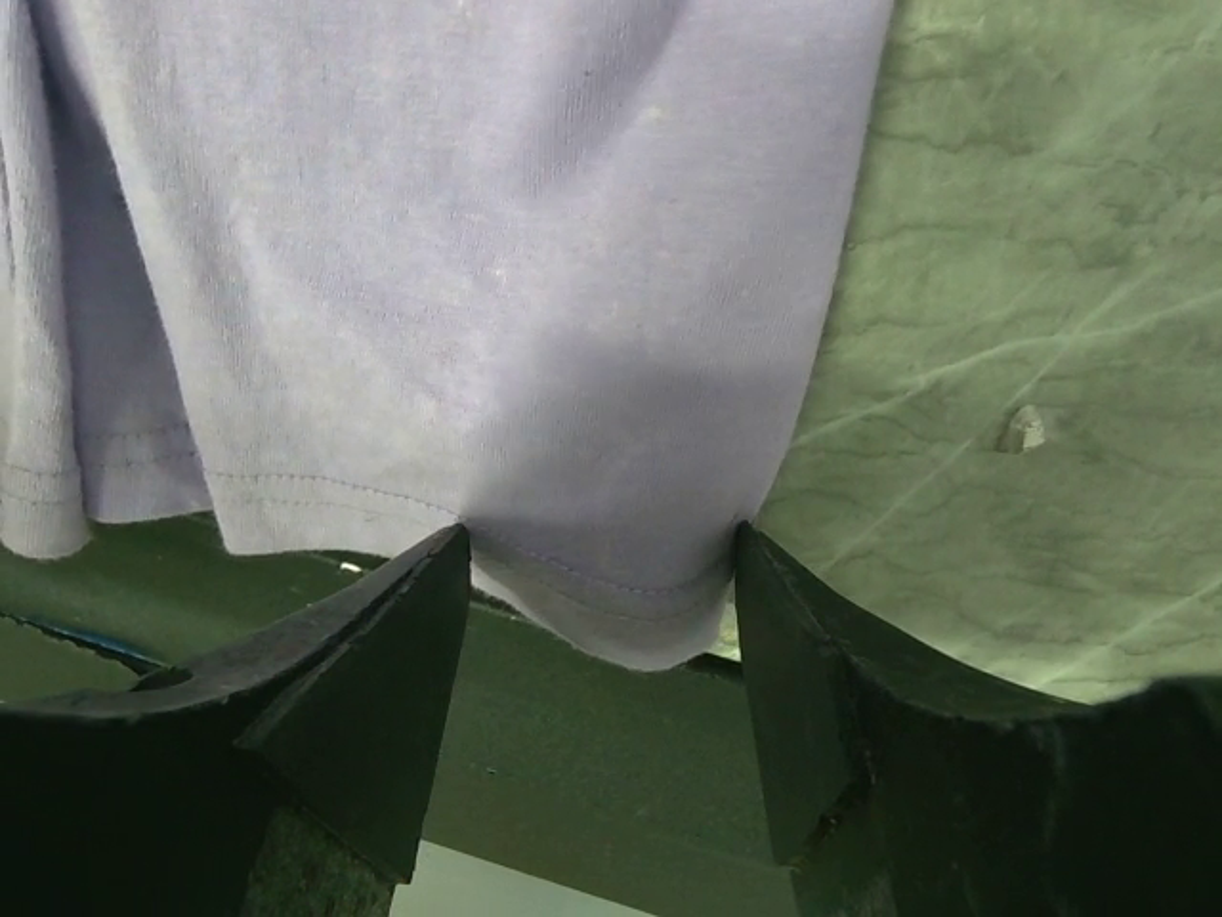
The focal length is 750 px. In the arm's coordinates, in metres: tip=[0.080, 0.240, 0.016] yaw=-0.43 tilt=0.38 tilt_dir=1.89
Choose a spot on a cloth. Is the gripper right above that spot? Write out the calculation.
Cloth: at (367, 276)
Where the gripper would land: (599, 547)
Gap right in the picture ~ -0.043 m
Gap up in the picture ~ 0.051 m
Picture right, in the arm's axes = (cos(yaw), sin(yaw)) = (cos(-0.43), sin(-0.43)) = (0.909, -0.417)
Picture up, in the arm's axes = (-sin(yaw), cos(yaw)) = (0.417, 0.909)
Move = gap right * picture right + gap up * picture up = -0.043 * (0.909, -0.417) + 0.051 * (0.417, 0.909) = (-0.018, 0.064) m
Goal = tip + move = (0.080, 0.240) + (-0.018, 0.064) = (0.062, 0.304) m
Length of the move = sqrt((-0.018)**2 + 0.064**2) = 0.066 m
Lined up (within 0.02 m)? 0.066 >= 0.02, so no
